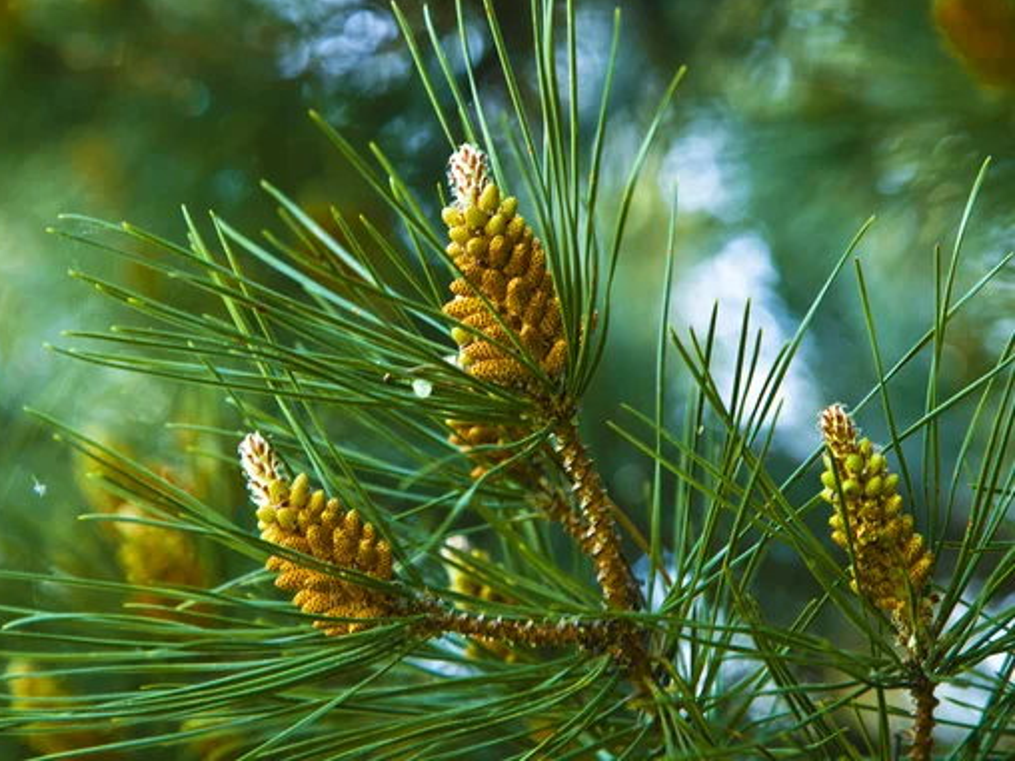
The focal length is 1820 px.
width of the young pine cone near (498, 282) in scene - 0.021 meters
gripper opening for the woody stem near (604, 546) - 0.008 meters
the young pine cone near (498, 282) span - 0.049 meters
range to the young pine cone near (498, 282) - 0.355 meters
